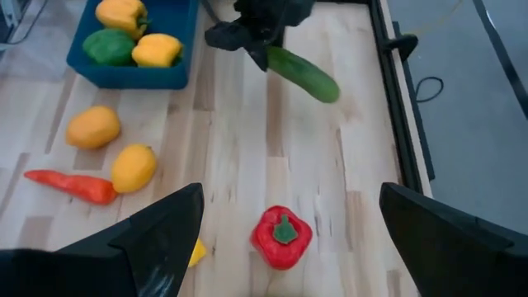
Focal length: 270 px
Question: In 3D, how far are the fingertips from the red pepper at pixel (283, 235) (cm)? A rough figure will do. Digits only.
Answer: 23

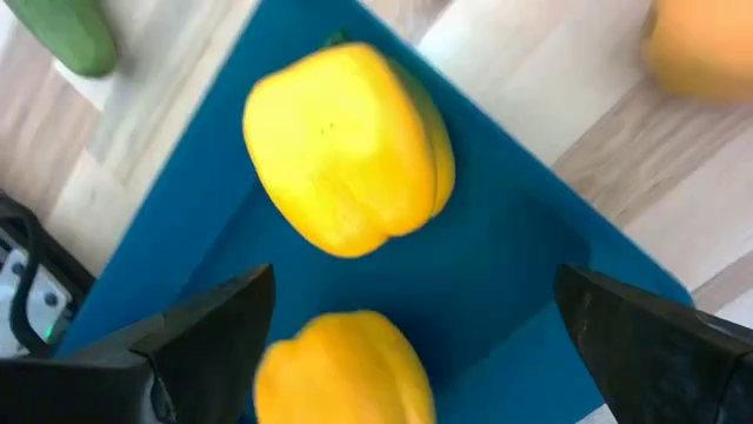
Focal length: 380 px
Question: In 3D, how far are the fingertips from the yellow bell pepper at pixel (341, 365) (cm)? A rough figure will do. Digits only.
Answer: 8

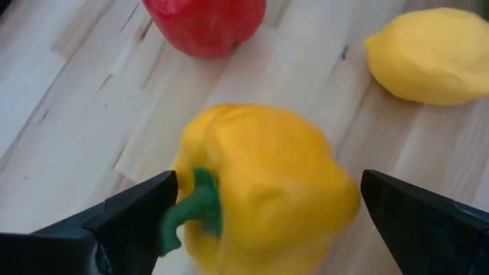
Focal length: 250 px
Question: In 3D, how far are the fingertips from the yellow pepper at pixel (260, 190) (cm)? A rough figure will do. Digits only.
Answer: 3

